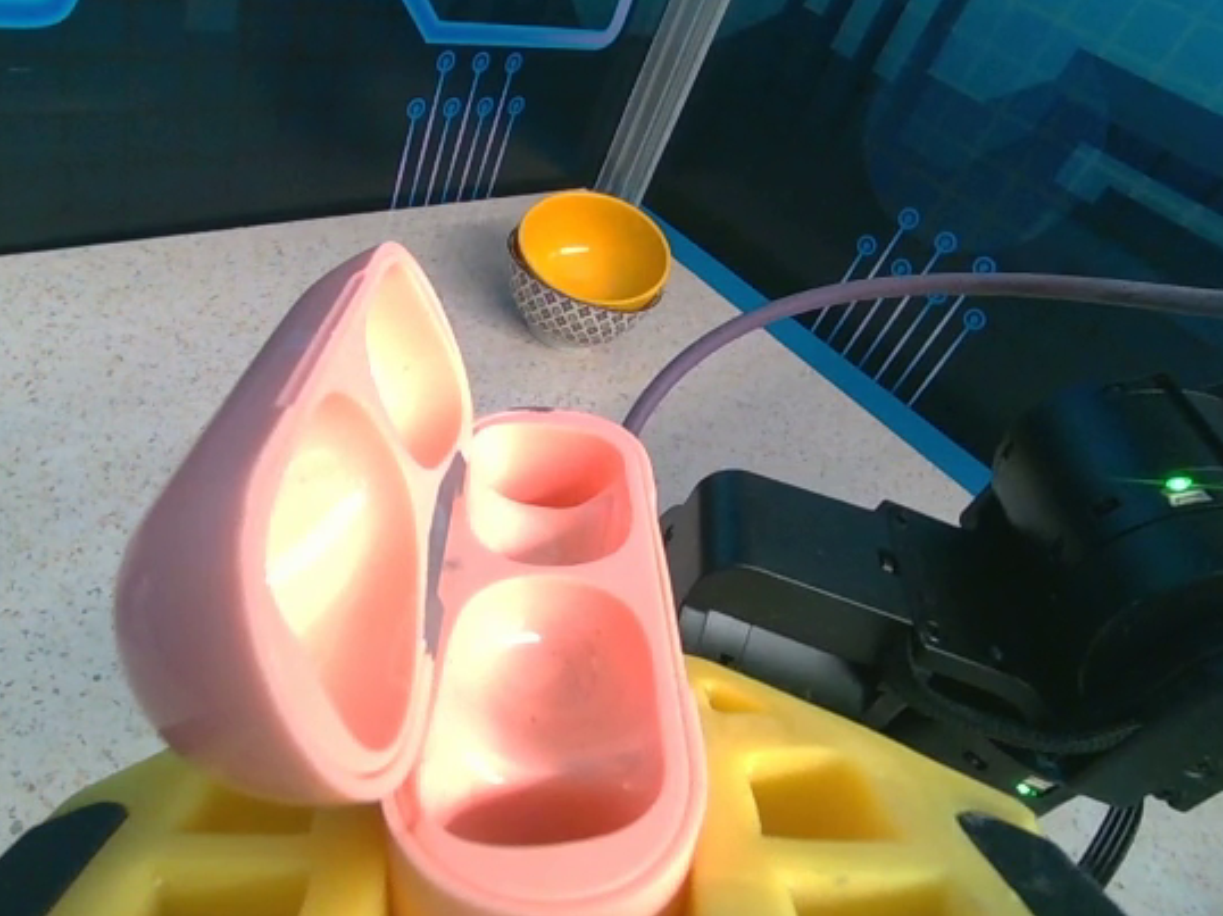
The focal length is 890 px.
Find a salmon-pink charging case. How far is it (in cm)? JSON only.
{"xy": [392, 598], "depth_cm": 6.4}
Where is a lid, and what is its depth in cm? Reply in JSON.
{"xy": [305, 571], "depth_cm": 5.7}
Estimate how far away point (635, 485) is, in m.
0.09
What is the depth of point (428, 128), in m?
0.73
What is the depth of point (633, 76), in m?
0.86
